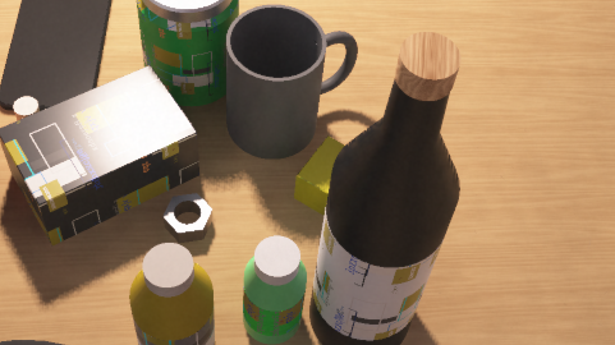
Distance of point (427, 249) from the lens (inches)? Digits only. 21.7
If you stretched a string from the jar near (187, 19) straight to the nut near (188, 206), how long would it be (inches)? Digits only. 5.6
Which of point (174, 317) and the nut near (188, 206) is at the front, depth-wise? point (174, 317)
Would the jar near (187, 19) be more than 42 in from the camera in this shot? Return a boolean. false
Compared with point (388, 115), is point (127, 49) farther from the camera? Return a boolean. true
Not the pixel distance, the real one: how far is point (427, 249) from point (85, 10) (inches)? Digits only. 16.9
